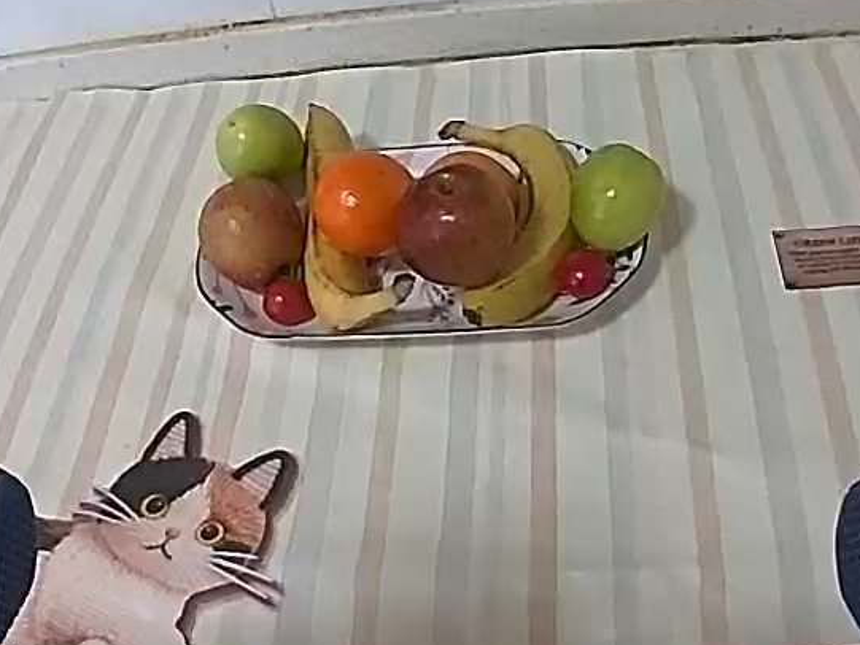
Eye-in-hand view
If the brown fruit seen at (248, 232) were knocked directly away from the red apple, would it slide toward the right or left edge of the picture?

left

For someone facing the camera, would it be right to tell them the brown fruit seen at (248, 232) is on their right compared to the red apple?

yes

